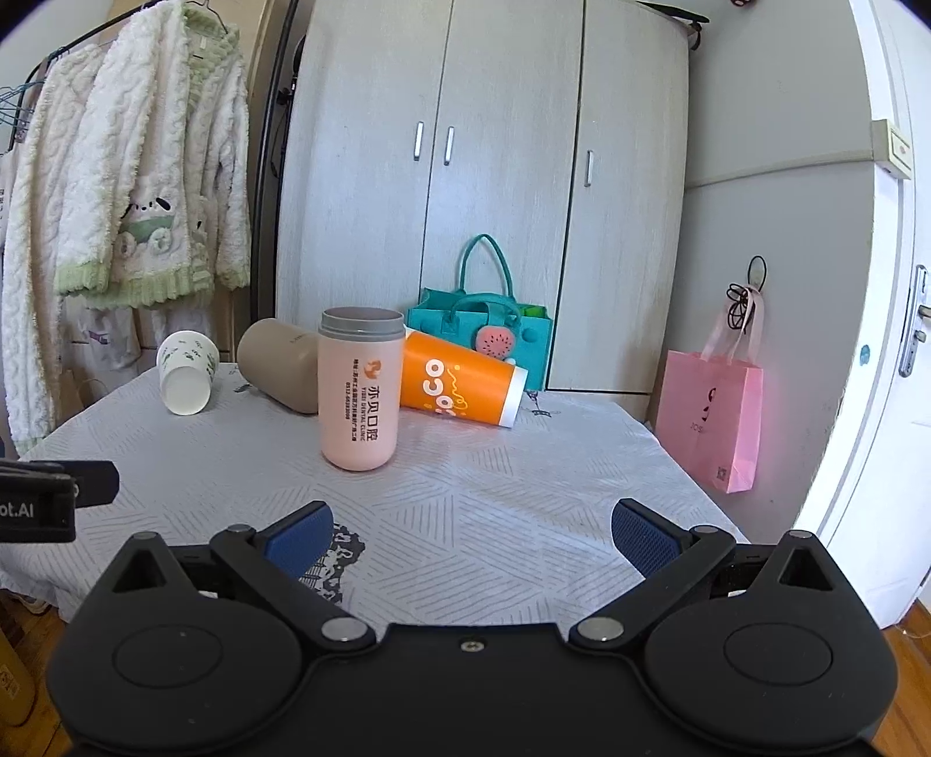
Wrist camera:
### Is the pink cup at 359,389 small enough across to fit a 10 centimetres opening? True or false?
True

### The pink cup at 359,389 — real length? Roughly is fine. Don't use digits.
Twelve centimetres

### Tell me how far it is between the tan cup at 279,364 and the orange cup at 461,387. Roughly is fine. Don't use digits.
Seventeen centimetres

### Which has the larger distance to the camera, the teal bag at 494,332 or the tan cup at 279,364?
The teal bag

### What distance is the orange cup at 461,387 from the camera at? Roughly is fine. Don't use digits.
Thirty-nine centimetres

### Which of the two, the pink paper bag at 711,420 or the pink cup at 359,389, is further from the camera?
The pink paper bag

